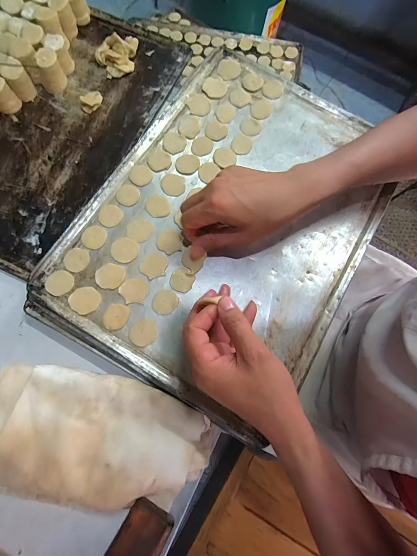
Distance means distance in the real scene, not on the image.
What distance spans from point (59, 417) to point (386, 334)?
37.7cm

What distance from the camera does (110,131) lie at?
0.425 meters

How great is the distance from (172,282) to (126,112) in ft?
0.966

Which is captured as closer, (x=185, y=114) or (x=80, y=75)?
(x=185, y=114)

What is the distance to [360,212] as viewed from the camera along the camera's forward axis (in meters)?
0.372

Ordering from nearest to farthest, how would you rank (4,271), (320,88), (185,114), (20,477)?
(20,477), (4,271), (185,114), (320,88)

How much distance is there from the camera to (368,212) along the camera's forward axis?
1.217 feet

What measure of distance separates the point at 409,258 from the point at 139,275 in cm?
138.8

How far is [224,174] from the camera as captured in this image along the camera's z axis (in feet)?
0.967

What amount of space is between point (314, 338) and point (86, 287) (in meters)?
0.281

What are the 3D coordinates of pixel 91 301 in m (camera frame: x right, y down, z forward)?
(-0.139, 0.028, 0.327)

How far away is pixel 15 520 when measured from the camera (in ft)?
0.988

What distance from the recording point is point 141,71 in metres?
0.451

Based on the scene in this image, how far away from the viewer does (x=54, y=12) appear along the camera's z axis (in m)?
0.416

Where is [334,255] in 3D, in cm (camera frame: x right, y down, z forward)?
(16.5, -2.9, 35.9)

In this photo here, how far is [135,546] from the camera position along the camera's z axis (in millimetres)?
278

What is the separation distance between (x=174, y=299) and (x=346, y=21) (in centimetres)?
210.6

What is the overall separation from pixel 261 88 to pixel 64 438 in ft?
1.739

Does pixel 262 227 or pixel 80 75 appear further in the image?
pixel 80 75

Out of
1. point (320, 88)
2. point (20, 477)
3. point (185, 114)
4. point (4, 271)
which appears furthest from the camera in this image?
point (320, 88)

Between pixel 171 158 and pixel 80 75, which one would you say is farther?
pixel 80 75

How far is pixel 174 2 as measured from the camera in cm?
165.2

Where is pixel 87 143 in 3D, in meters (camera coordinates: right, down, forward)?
(-0.185, -0.206, 0.419)
